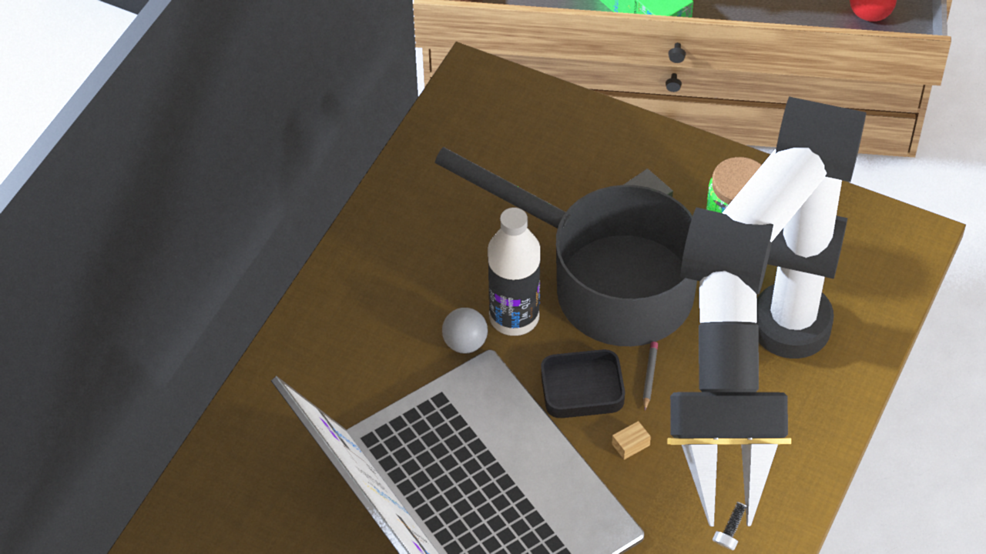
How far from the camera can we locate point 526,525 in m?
2.31

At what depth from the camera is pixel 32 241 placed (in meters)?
2.05

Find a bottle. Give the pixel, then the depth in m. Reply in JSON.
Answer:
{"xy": [514, 275], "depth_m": 2.385}

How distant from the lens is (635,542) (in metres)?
2.30

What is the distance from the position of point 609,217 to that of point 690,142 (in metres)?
0.19

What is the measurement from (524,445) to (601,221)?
0.32 meters

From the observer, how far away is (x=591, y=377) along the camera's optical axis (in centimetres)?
244.0

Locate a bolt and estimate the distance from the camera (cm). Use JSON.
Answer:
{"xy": [730, 528], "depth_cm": 202.1}

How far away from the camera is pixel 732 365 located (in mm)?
2007

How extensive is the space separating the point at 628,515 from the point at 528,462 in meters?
0.13

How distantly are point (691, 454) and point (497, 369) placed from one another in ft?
1.53

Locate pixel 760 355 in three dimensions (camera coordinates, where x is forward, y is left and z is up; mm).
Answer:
(2460, -313, -91)

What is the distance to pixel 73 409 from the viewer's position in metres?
2.27

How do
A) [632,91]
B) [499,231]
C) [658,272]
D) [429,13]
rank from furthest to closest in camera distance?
[632,91] → [429,13] → [658,272] → [499,231]

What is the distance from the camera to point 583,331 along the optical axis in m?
2.48

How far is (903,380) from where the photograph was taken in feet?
11.09

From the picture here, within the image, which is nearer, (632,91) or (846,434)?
(846,434)

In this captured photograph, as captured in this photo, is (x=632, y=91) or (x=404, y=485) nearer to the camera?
(x=404, y=485)

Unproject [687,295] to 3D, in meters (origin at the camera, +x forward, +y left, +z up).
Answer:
(2.442, -0.226, -0.021)
